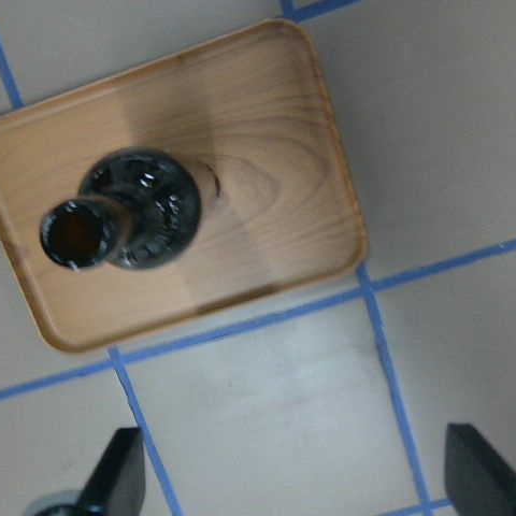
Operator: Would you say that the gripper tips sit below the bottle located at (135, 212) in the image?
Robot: yes
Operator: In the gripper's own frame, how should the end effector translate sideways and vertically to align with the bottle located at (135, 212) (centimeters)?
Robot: 6.8 centimeters to the left, 7.2 centimeters up
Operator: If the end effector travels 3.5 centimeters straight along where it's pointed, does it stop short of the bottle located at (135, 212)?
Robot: yes
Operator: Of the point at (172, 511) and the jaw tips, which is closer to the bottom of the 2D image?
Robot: the point at (172, 511)
